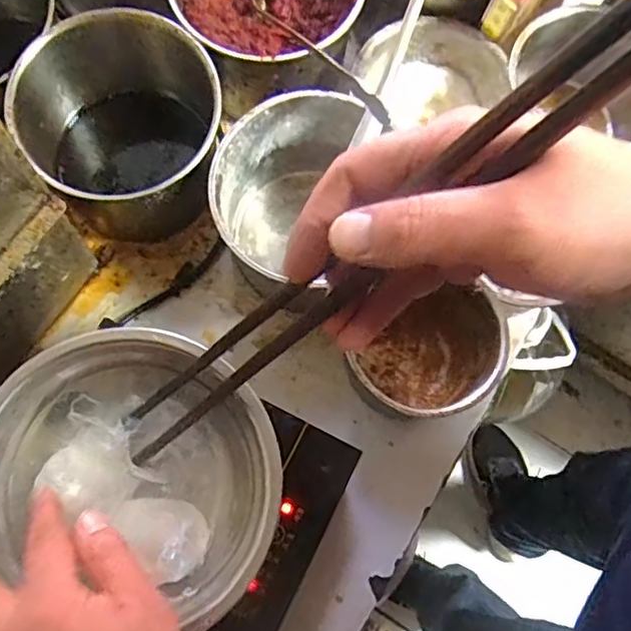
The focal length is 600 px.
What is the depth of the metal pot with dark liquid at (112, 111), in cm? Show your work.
Opposite edges: (115, 8), (115, 241)
Real span: about 19.3 cm
Span in the image = 241 - 8 = 233 px
Depth = focal length * real span / span in the image = 600 * 19.3 / 233 = 49.7 cm
